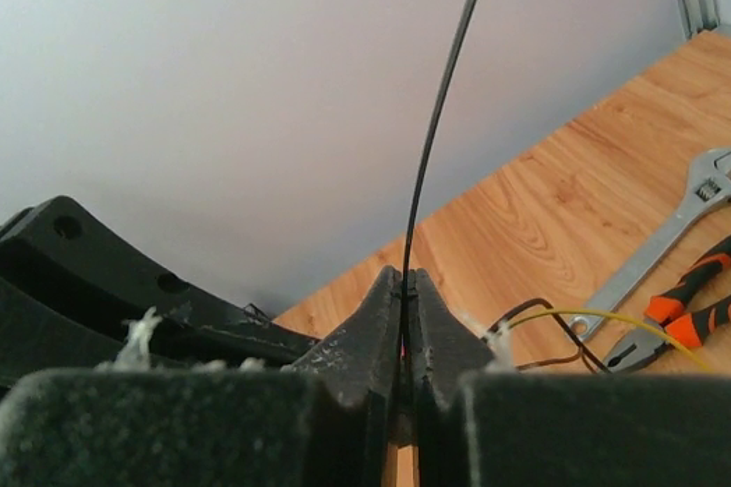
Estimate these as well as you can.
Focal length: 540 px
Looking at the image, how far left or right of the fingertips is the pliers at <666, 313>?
8.5 in right
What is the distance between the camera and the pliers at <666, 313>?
17.4 in
